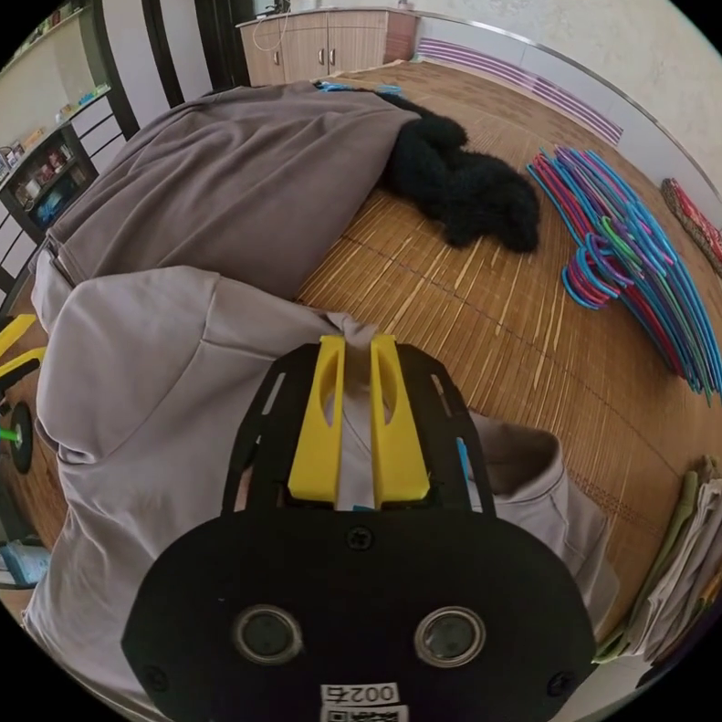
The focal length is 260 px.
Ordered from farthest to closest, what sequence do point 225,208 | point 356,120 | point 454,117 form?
point 454,117, point 356,120, point 225,208

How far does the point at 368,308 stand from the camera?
0.260 metres

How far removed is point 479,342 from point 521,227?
17.7cm

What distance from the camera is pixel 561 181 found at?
1.084ft

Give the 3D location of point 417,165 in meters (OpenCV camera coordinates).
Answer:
(0.078, -0.264, 0.280)

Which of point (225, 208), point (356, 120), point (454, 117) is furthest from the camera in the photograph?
point (454, 117)

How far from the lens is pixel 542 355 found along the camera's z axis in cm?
25.5

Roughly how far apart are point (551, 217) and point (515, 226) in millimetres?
201

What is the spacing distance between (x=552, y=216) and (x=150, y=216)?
0.686m

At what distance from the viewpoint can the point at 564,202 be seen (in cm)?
34.2

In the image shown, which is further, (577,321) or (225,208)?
(577,321)

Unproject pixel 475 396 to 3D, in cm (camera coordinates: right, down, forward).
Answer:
(11.1, 3.6, 23.5)

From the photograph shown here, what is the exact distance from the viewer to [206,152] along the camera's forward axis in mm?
314

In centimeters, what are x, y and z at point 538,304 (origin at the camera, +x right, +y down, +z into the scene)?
(23.1, -6.9, 27.9)

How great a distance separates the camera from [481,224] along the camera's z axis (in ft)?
0.923

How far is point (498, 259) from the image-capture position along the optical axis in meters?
0.299

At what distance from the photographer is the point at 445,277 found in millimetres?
282

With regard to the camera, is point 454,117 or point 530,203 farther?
point 454,117

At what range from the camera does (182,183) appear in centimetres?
28.4

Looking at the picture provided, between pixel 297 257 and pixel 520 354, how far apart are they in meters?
0.268

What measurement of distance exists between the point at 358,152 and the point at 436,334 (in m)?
0.262

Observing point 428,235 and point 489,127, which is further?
point 489,127

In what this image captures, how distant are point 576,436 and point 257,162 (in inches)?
23.16
